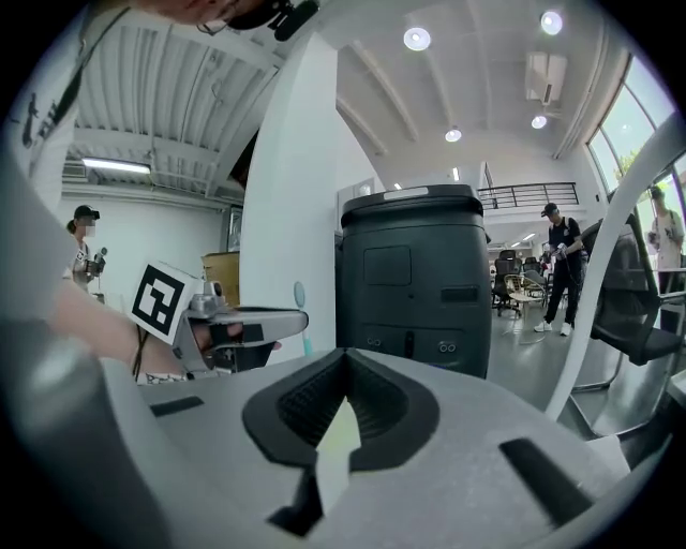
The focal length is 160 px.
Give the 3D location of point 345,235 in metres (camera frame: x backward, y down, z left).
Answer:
(-0.611, -0.134, -0.006)

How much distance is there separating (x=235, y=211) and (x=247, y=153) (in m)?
0.857

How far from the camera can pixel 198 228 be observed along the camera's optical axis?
2.770 metres

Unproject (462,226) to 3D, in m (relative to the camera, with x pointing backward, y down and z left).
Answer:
(-0.427, -0.135, -0.366)

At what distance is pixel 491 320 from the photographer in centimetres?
41.3

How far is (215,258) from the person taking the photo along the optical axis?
1262 mm

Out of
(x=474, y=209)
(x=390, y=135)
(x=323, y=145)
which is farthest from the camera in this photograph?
(x=390, y=135)

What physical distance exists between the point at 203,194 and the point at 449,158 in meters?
7.028

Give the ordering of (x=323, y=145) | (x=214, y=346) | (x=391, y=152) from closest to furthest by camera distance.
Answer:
(x=214, y=346)
(x=323, y=145)
(x=391, y=152)

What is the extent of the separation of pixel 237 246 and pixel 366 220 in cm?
197.6

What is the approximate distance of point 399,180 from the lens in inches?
219.38

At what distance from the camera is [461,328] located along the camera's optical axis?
1.341ft

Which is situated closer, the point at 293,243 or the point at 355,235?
the point at 293,243

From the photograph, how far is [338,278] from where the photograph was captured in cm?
61.7

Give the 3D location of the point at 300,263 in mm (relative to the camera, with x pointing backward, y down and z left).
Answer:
(-436, -19, 120)

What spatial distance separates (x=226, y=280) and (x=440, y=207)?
1568 millimetres

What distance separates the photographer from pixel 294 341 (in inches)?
16.19

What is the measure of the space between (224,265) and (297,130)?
4.268ft

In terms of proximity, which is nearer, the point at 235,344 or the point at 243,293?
the point at 235,344

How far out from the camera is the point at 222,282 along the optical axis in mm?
1204

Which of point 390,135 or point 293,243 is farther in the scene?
point 390,135

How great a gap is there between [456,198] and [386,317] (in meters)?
0.423

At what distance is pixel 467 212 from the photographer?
42.4 centimetres
